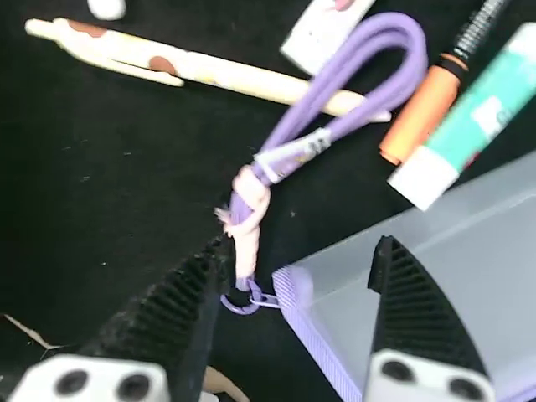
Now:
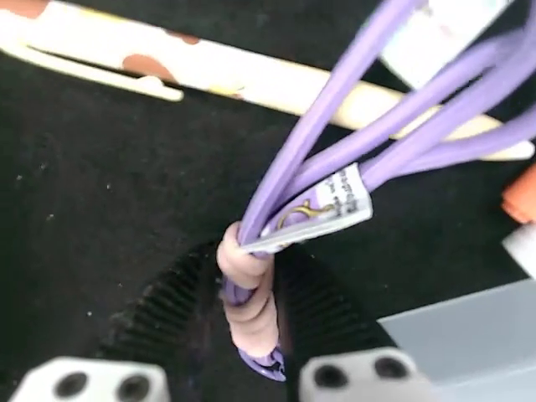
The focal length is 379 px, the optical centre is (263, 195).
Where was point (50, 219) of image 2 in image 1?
[83, 181]
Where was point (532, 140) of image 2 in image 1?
[393, 111]
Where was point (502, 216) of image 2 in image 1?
[383, 162]
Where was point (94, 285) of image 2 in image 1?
[109, 237]
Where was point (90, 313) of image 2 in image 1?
[103, 264]
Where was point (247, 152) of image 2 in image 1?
[224, 125]
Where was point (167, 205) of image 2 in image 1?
[169, 166]
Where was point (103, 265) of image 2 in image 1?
[118, 219]
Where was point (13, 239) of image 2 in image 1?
[52, 200]
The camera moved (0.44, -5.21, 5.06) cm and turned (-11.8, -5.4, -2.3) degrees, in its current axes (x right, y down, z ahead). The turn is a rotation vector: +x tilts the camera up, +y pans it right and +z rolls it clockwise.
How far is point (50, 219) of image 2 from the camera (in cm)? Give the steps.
Match in image 1: (83, 181)
Lens distortion: small
Corrected for the turn = (83, 181) rotated by (11.8, 5.4, 2.3) degrees = (123, 97)
Disparity in y = 97 - 219 = -122 px
Pixels from centre = 97 - 195 = -98 px
Depth = (focal length * move down - pixels from centre * move ahead) / disparity = (379 * (-5.21) - (-98) * 5.06) / (-122) = (-1974.59 - (-495.88)) / (-122) = -1478.71 / (-122) = 12.1 cm
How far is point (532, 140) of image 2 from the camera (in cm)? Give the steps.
Match in image 1: (393, 111)
Lens distortion: small
Corrected for the turn = (393, 111) rotated by (11.8, 5.4, 2.3) degrees = (451, 25)
Disparity in y = 25 - 140 = -115 px
Pixels from centre = 25 - 195 = -170 px
Depth = (focal length * move down - pixels from centre * move ahead) / disparity = (379 * (-5.21) - (-170) * 5.06) / (-115) = (-1974.59 - (-860.2)) / (-115) = -1114.39 / (-115) = 9.7 cm
